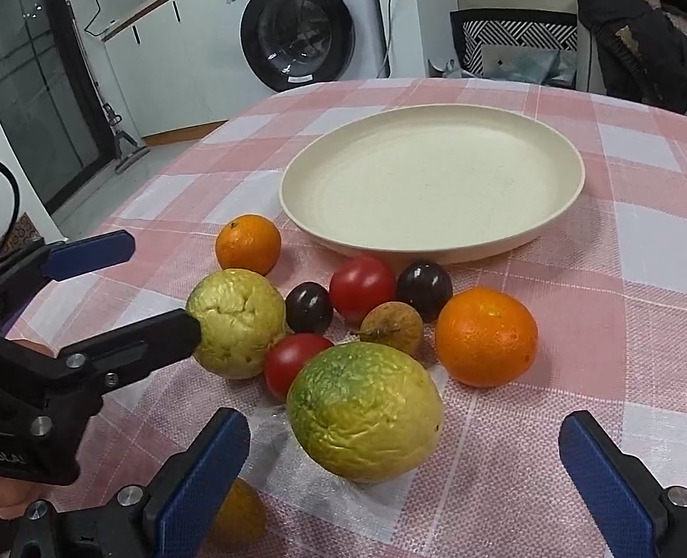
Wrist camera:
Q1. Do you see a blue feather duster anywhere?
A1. nope

